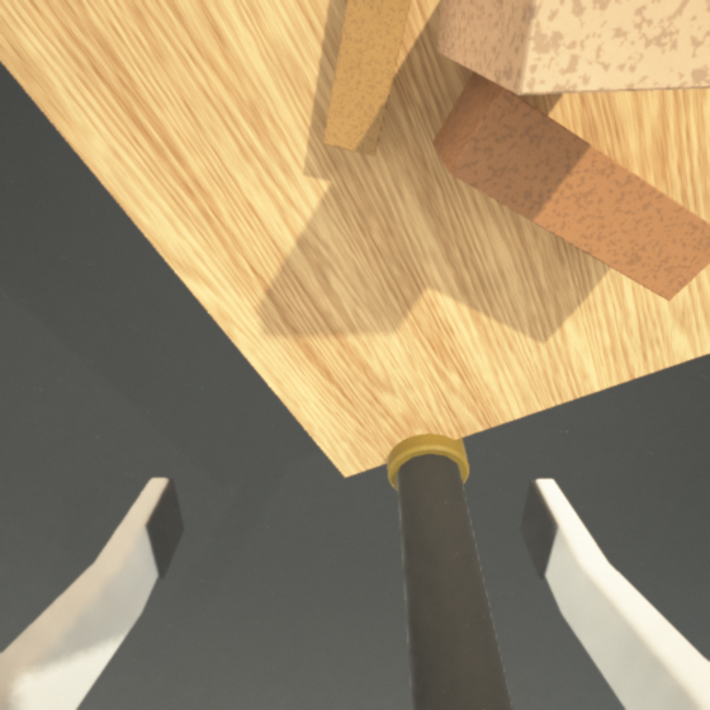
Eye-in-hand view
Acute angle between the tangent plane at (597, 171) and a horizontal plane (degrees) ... 0
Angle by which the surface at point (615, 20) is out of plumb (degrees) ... 90
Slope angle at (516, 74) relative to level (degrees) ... 89
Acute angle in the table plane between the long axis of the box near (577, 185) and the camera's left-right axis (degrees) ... 28
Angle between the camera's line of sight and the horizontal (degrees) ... 54
